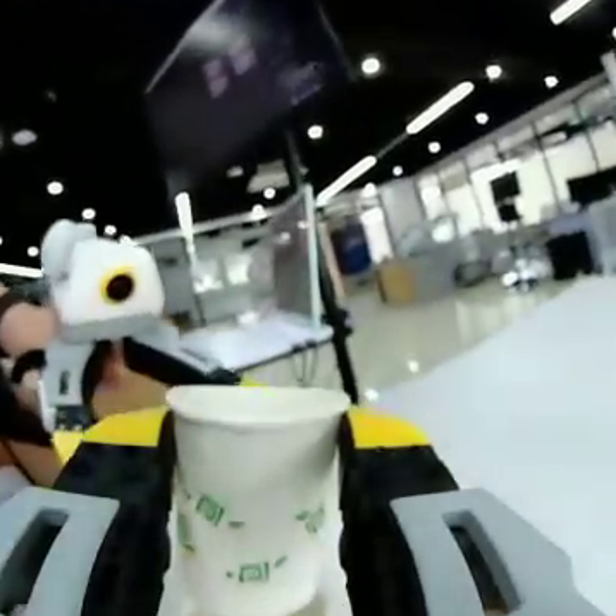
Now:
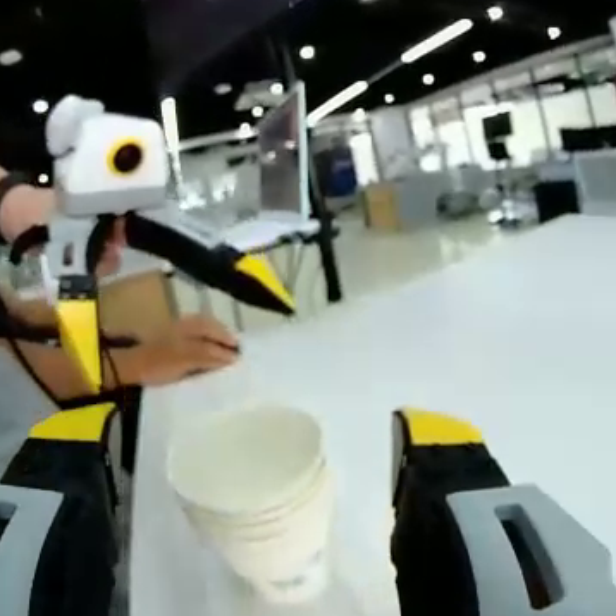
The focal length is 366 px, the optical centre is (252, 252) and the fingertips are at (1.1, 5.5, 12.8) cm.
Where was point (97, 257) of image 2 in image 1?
[95, 380]
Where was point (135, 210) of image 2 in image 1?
[130, 336]
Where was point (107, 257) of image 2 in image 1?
[107, 376]
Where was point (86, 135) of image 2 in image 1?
[79, 262]
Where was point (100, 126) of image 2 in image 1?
[92, 253]
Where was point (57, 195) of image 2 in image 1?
[54, 319]
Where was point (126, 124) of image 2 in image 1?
[118, 251]
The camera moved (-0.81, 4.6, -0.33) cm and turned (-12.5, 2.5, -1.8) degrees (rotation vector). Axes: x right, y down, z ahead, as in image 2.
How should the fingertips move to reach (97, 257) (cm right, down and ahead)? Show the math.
Same point in image 1: (95, 380)
Lens distortion: too large to triangulate
Depth ~ 23.6 cm
Right of the camera ~ -10.7 cm
Down from the camera ~ 0.4 cm
From the fingertips = (right, down, depth) - fingertips = (-10.7, 0.4, 23.6) - (1.1, 5.5, 12.8) = (-11.8, -5.1, 10.8) cm
Would closing now pinch that exact spot? no
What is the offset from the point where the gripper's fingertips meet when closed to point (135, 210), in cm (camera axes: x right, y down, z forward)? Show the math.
Same point in image 1: (130, 336)
Lens distortion: too large to triangulate
Depth ~ 25.3 cm
Right of the camera ~ -8.5 cm
Down from the camera ~ -3.0 cm
From the fingertips = (right, down, depth) - fingertips = (-8.5, -3.0, 25.3) - (1.1, 5.5, 12.8) = (-9.6, -8.5, 12.5) cm
Would closing now pinch that exact spot? no
